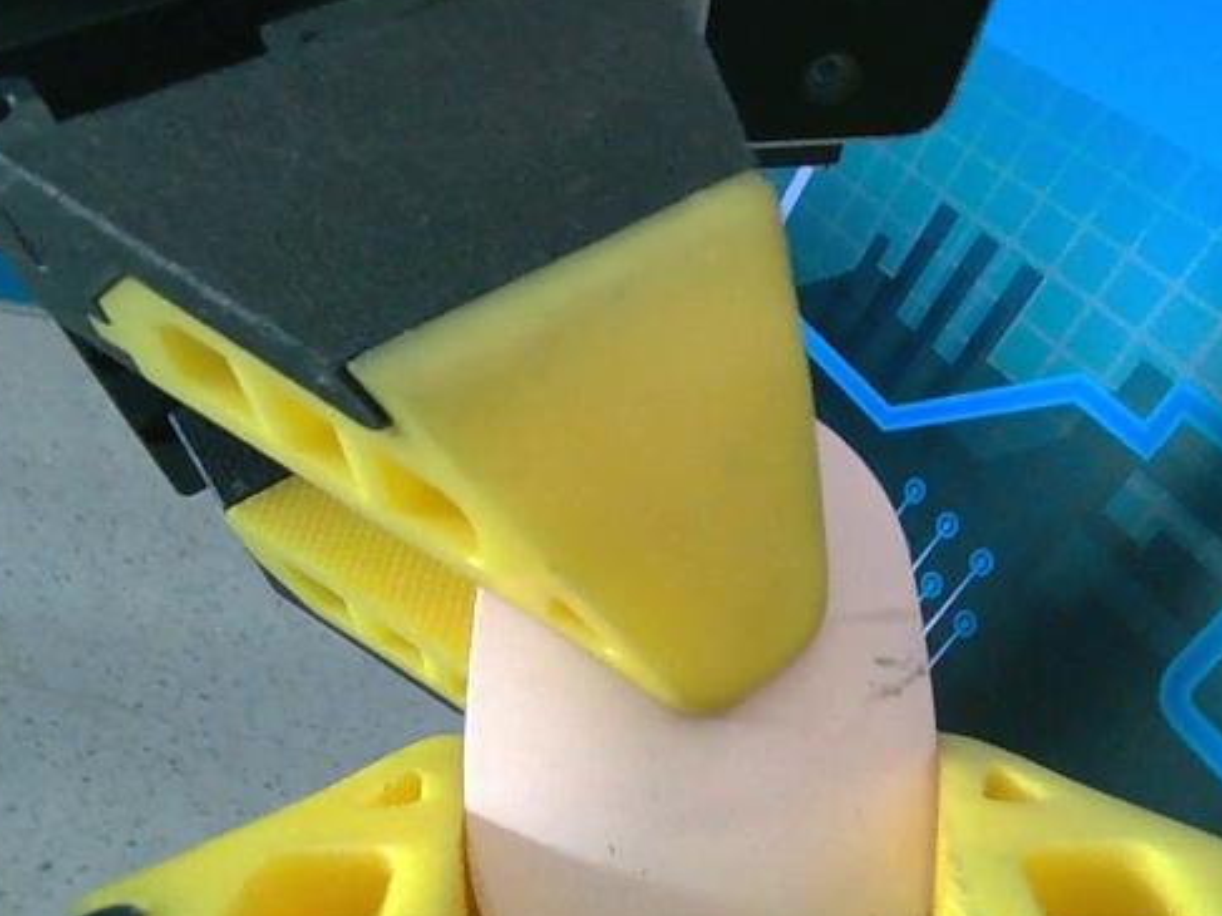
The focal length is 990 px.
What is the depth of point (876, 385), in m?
0.744
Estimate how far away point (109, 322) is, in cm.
8.3
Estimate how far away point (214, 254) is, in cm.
6.6
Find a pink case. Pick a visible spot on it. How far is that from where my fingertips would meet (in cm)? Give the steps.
Where the fingertips would meet: at (703, 801), depth ≈ 9.3 cm
Pink case: at (711, 804), depth ≈ 7.6 cm
Ahead = object depth - fingertip depth = 7.6 - 9.3 = -1.7 cm
Right of the fingertips ≈ 0.0 cm
Down from the fingertips ≈ -0.6 cm
Straight-line distance = √(ahead² + right² + down²) = √((-1.7)² + 0.0² + (-0.6)²) = 1.8 cm
